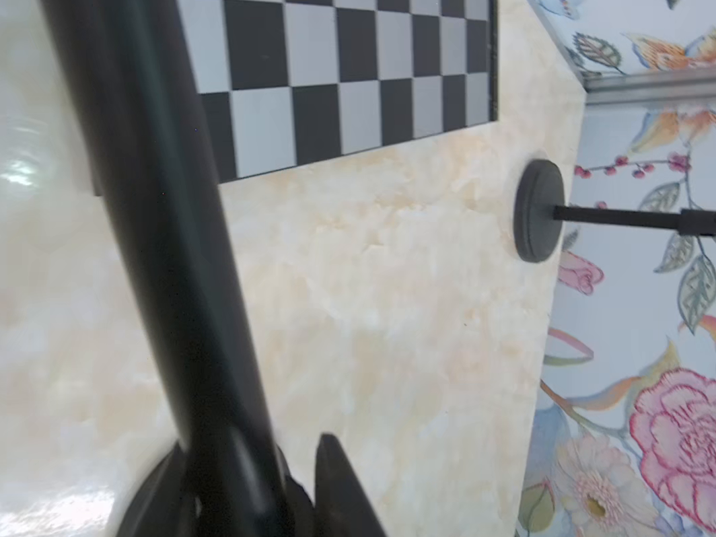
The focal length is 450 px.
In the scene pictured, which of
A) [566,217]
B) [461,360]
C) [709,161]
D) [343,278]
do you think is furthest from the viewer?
[709,161]

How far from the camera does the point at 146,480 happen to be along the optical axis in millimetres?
218

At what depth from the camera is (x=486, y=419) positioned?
22.01 inches

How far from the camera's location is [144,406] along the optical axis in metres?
0.209

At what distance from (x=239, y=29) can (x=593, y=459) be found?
0.721 metres

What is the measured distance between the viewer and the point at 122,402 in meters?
0.200

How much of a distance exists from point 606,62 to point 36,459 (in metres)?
0.771

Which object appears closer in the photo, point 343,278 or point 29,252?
point 29,252

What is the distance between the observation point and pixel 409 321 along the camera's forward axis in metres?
0.399

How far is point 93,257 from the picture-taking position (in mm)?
175

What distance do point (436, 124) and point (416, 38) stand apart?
0.056 m

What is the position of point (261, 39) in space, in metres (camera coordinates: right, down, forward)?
(-0.041, -0.091, 0.179)

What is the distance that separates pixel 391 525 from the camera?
424 millimetres

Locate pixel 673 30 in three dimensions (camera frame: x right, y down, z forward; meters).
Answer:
(0.360, -0.265, 0.593)

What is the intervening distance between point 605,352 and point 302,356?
558 millimetres

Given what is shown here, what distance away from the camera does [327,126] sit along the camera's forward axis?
0.731 ft

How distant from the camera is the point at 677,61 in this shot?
0.659 m

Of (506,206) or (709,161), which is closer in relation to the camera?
(506,206)

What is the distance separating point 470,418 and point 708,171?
45.2cm

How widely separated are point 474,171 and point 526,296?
0.673 ft

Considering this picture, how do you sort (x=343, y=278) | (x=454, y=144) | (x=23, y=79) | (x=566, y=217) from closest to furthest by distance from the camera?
(x=23, y=79)
(x=343, y=278)
(x=454, y=144)
(x=566, y=217)

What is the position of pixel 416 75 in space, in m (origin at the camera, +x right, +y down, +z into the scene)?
(0.034, -0.112, 0.281)

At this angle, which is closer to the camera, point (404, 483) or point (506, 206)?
point (404, 483)
